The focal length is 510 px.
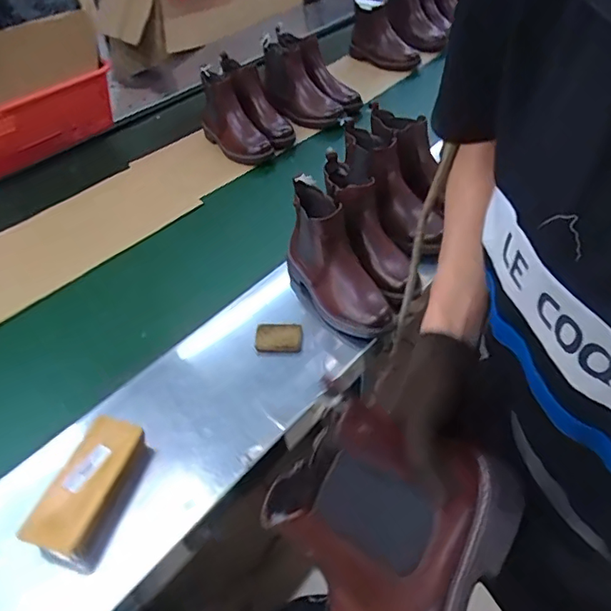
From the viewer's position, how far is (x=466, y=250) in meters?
0.436

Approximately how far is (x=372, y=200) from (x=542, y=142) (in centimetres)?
54.6

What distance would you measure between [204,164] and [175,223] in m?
0.312

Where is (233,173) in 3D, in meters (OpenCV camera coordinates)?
(-0.194, -0.353, 1.369)

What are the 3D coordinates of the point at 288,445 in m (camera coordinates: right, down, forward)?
(-0.024, 0.188, 0.689)

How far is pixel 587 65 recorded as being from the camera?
0.232 meters

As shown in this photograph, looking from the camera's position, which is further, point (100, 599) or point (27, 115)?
point (27, 115)

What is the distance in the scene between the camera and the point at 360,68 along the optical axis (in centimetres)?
143.6

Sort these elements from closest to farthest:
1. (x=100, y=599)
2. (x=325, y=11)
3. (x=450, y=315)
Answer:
(x=450, y=315) < (x=100, y=599) < (x=325, y=11)

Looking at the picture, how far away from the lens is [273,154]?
118.6 cm

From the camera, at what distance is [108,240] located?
120.3 cm

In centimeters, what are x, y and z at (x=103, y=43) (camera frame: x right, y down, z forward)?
(-62.0, -80.6, 157.0)

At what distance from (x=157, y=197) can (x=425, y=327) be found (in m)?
0.982

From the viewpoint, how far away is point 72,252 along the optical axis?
44.92 inches

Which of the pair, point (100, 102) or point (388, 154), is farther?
point (100, 102)

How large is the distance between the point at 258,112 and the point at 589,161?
105.1cm

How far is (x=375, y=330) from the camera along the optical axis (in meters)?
0.761

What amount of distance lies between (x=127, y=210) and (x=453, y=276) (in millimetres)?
955

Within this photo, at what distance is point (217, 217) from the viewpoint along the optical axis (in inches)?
42.93

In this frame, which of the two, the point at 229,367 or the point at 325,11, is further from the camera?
the point at 325,11

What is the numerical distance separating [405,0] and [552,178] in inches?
59.53

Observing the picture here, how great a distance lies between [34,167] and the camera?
1187 millimetres

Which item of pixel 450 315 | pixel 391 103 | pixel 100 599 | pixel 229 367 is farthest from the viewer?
pixel 391 103
